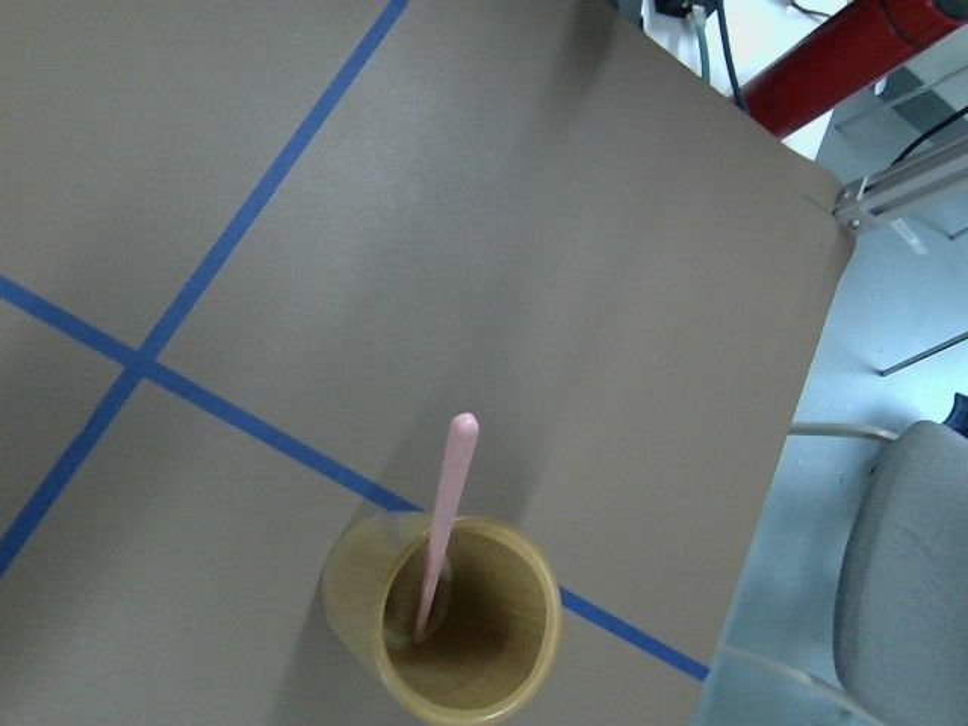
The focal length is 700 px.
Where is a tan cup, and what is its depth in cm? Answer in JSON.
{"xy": [486, 657], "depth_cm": 32.9}
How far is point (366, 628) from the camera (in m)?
0.279
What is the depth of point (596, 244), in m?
0.490
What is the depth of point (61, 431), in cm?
35.7
